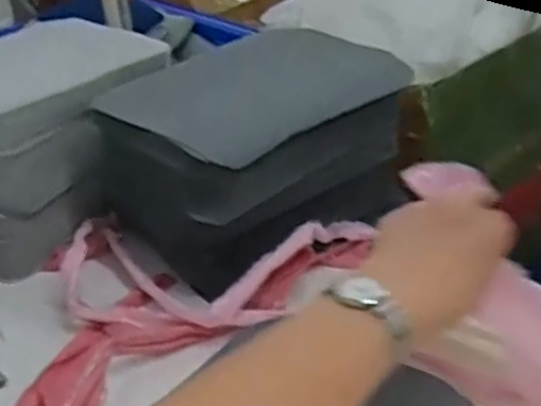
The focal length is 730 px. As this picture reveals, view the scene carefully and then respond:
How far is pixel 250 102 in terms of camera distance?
23.92 inches

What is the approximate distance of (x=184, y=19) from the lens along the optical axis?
1682 mm

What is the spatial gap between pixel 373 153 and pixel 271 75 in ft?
0.366

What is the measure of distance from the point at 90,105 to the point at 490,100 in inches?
16.03

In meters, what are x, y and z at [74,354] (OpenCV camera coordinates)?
(-0.148, 0.115, 0.552)

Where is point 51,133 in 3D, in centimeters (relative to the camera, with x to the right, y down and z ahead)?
(-18.5, -5.9, 61.4)

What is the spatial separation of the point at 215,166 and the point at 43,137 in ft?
0.575

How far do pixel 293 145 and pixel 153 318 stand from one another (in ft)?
0.580

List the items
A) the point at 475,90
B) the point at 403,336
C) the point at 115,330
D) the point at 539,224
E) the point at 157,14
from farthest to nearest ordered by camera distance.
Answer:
1. the point at 157,14
2. the point at 539,224
3. the point at 475,90
4. the point at 115,330
5. the point at 403,336

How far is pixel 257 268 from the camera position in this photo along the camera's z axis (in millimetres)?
562

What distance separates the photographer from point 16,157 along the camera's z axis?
23.73 inches

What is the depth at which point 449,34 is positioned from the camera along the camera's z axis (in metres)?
0.807

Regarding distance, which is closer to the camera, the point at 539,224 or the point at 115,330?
the point at 115,330

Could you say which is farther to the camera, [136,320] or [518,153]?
[518,153]

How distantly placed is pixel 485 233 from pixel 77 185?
38.1 centimetres

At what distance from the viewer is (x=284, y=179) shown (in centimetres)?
56.5

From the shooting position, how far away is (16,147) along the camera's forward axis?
1.964 feet

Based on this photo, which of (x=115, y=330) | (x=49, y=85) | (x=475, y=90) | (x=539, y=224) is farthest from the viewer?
(x=539, y=224)

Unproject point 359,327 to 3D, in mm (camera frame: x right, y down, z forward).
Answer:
(40, 56, 331)

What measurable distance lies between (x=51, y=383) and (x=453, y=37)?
54.7 cm

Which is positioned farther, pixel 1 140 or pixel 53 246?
pixel 53 246

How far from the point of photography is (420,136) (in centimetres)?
73.1

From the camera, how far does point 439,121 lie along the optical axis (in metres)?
0.735
